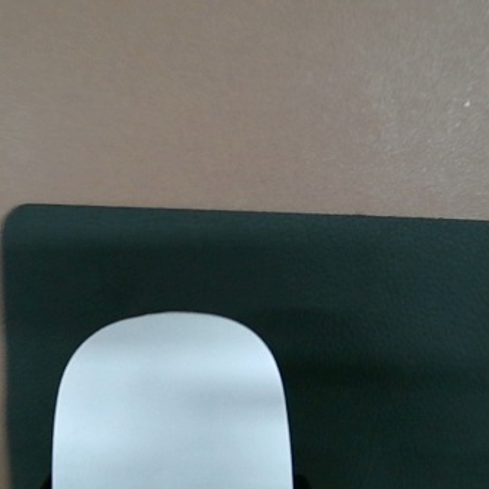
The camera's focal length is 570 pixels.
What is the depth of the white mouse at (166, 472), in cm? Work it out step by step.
True span ≈ 5.9 cm
Edge pixels: (51, 478), (292, 467)
Span in the image = √((292 - 51)² + (478 - 467)²) = 241 px
Depth = focal length · true span / span in the image = 570 · 5.9 / 241 = 14.0 cm
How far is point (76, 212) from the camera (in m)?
0.186
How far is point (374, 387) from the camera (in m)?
0.181
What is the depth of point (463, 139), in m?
0.165
